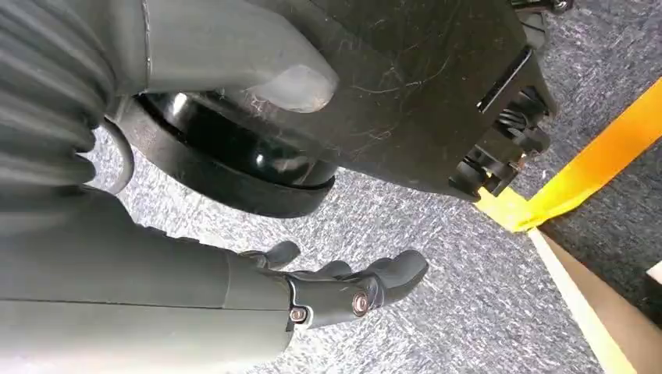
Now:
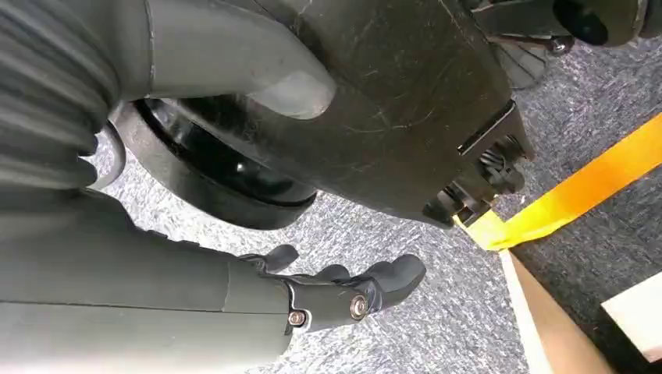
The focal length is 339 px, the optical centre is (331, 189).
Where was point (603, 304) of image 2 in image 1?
[649, 271]
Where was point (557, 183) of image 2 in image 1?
[577, 152]
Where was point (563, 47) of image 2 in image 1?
[564, 4]
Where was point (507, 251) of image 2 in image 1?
[536, 229]
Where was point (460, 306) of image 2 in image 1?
[496, 294]
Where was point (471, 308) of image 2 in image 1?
[508, 294]
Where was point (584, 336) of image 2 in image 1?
[634, 308]
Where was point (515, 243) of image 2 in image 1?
[543, 220]
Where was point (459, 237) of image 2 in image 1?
[483, 222]
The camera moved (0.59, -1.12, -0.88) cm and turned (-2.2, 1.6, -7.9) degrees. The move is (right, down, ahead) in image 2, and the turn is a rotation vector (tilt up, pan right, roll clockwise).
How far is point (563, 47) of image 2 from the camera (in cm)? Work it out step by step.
In image 1: (564, 4)
Lens distortion: small
Corrected for the turn = (564, 4) rotated by (2.2, -1.6, 7.9) degrees = (579, 24)
Shift in y = 24 - 47 = -23 px
Pixels from centre = 24 - 189 = -165 px
Depth = (focal length * move down - pixels from centre * move ahead) / shift = (339 * (-1.12) - (-165) * (-0.88)) / (-23) = (-379.68 - 145.2) / (-23) = -524.88 / (-23) = 22.8 cm
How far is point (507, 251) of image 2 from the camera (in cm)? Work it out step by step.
In image 1: (536, 229)
Lens distortion: small
Corrected for the turn = (536, 229) rotated by (2.2, -1.6, 7.9) degrees = (516, 242)
Shift in x = 516 - 507 = 9 px, too small to triangulate
Estimated depth ≈ 40.4 cm
